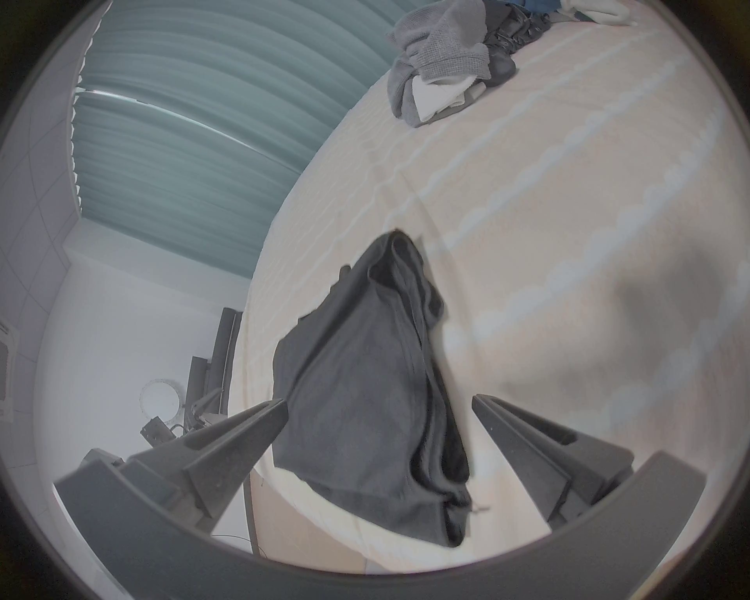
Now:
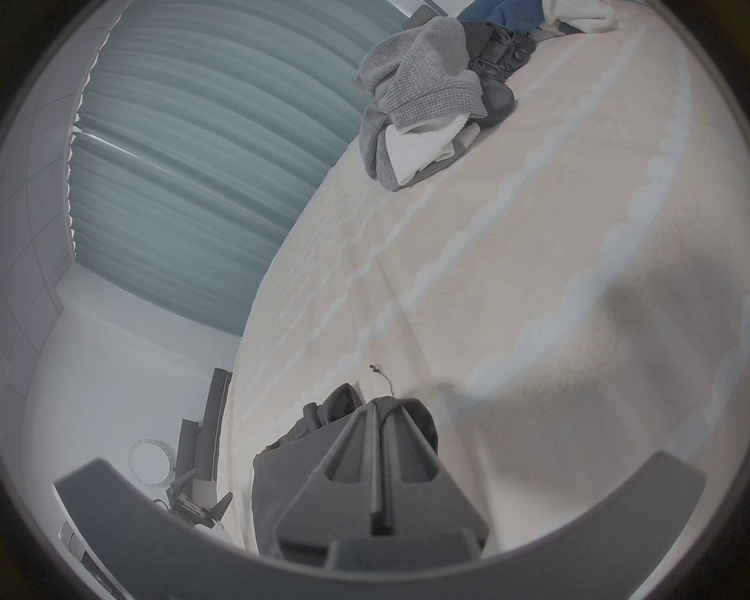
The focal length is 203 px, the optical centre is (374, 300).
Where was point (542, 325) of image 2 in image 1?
[502, 191]
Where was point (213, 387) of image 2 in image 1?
[222, 325]
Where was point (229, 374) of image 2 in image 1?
[238, 312]
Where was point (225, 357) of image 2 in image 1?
[234, 297]
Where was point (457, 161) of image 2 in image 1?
[466, 108]
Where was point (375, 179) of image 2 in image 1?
[400, 117]
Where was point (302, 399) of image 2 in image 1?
[331, 281]
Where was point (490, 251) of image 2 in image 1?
[478, 160]
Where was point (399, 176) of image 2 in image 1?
[421, 115]
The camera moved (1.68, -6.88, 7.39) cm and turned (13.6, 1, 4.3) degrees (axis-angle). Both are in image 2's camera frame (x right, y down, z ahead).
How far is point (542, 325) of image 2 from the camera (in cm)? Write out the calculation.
Match in image 1: (502, 191)
Lens distortion: too large to triangulate
Estimated depth ≈ 7.3 cm
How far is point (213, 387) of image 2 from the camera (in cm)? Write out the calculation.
Match in image 1: (222, 325)
Lens distortion: too large to triangulate
Estimated depth ≈ 174.1 cm
